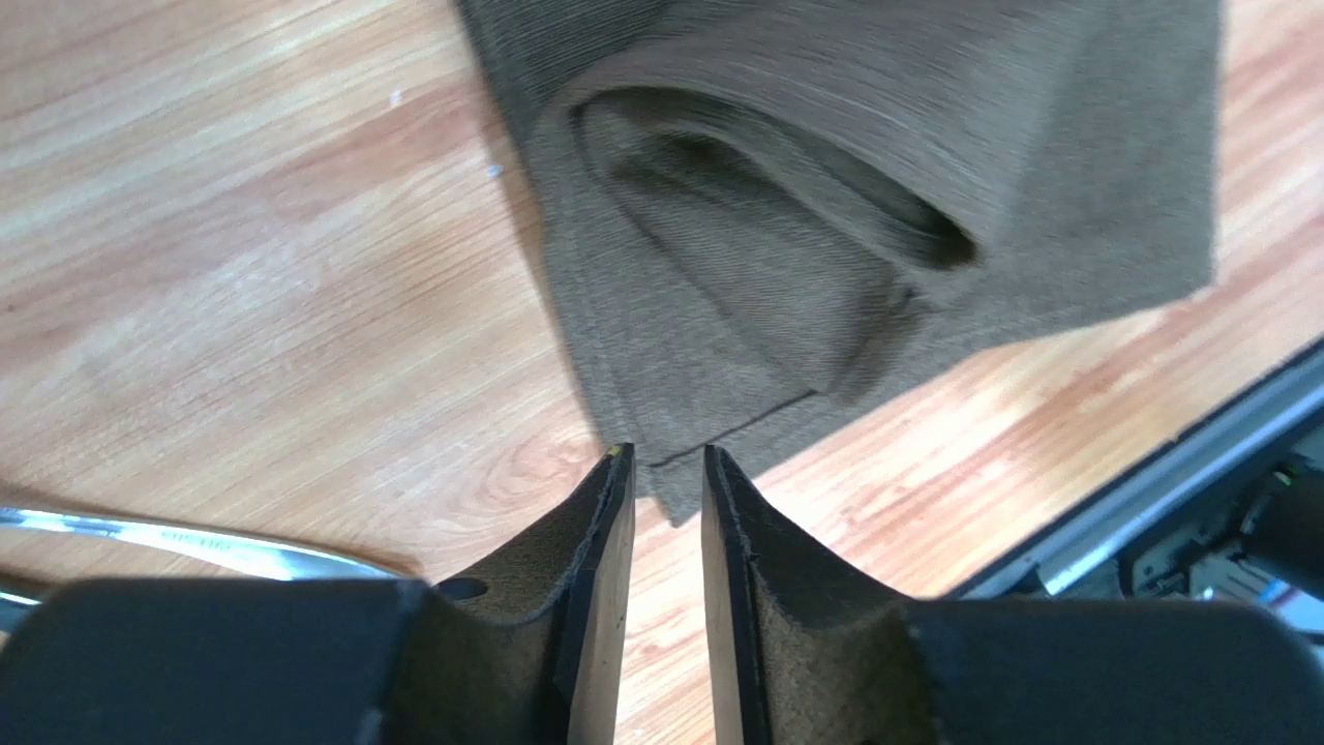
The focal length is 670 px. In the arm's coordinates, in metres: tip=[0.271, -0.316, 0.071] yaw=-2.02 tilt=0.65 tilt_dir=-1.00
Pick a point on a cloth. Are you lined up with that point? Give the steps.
Cloth: at (765, 244)
Going straight down, the gripper lands at: (593, 379)
Offset right in the picture ≈ 0.051 m
Offset up in the picture ≈ 0.040 m
Picture right, in the arm's axes = (cos(yaw), sin(yaw)) = (cos(-2.02), sin(-2.02)) = (-0.434, -0.901)
Picture up, in the arm's axes = (-sin(yaw), cos(yaw)) = (0.901, -0.434)
Move = offset right × picture right + offset up × picture up = 0.051 × (-0.434, -0.901) + 0.040 × (0.901, -0.434) = (0.014, -0.063) m
Target = tip + move = (0.271, -0.316) + (0.014, -0.063) = (0.285, -0.379) m
Length of the move = √(0.014² + (-0.063)²) = 0.065 m
Lined up (within 0.02 m)? 0.065 ≥ 0.02, so no
